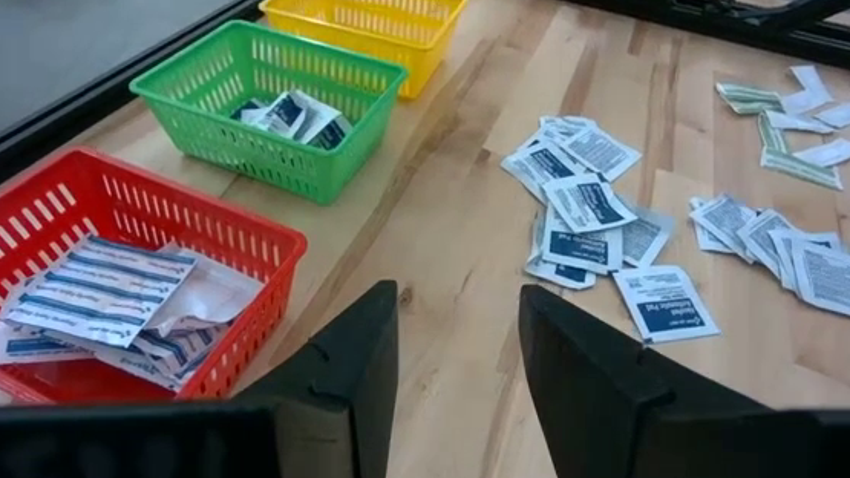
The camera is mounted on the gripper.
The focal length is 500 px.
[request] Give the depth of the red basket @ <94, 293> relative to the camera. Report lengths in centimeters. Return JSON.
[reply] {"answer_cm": 23.3}
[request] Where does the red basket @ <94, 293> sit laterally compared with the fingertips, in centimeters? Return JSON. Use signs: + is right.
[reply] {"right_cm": -16.5}
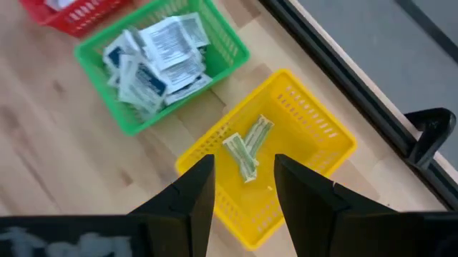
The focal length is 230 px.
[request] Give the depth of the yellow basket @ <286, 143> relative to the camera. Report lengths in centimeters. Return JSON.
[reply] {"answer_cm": 28.7}
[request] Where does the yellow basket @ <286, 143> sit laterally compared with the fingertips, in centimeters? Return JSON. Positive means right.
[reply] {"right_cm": 6.1}
